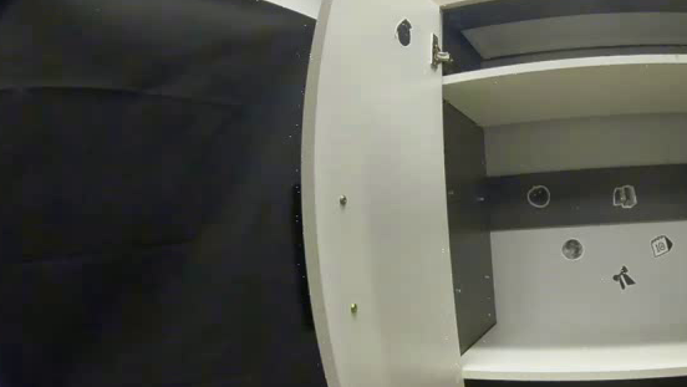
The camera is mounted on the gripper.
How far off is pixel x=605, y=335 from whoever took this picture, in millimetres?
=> 473 millimeters.
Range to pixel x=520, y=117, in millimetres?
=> 634 millimeters.
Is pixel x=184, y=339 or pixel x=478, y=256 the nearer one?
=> Pixel x=478, y=256.
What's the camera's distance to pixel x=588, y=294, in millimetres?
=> 571 millimeters.
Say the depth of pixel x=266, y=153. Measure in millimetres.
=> 1024 millimeters.
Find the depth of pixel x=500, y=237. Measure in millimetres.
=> 674 millimeters.
